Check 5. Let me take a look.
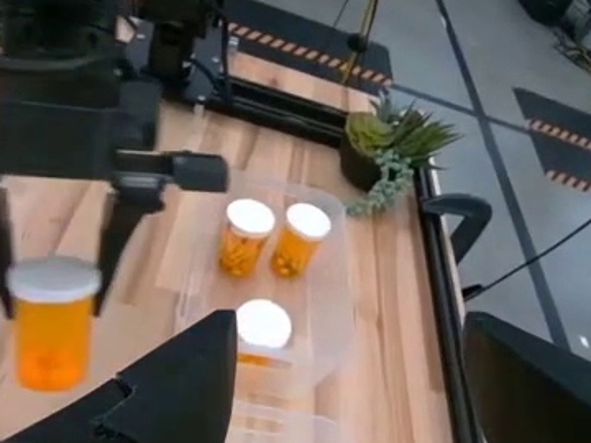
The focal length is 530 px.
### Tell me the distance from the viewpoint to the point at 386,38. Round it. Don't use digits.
Three hundred twenty-six centimetres

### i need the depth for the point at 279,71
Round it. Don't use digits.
Eighty-four centimetres

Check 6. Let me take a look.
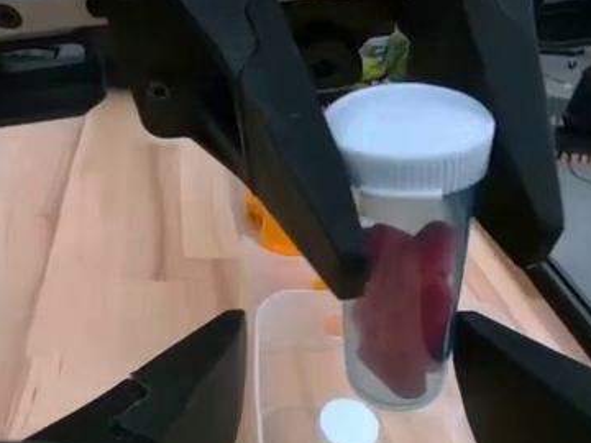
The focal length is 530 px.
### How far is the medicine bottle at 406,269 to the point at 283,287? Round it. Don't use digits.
Thirty-one centimetres

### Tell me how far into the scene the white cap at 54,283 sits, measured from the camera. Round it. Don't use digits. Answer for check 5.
Twenty-nine centimetres

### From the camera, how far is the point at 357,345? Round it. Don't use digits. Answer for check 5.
Fifty-two centimetres

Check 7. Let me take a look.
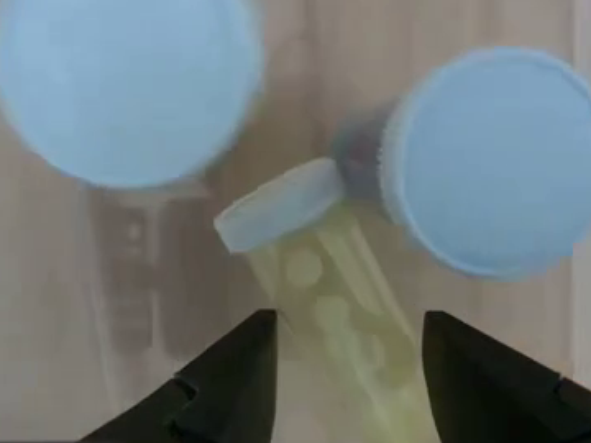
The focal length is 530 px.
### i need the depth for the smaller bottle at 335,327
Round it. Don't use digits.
Thirteen centimetres

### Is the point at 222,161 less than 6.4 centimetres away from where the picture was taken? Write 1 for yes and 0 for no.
0

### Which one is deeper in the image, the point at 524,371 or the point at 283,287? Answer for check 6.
The point at 283,287

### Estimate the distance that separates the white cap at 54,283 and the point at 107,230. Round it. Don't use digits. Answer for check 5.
Four centimetres

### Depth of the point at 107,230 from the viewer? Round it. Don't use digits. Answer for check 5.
Thirty centimetres

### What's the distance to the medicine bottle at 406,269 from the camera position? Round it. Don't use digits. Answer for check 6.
Eight centimetres

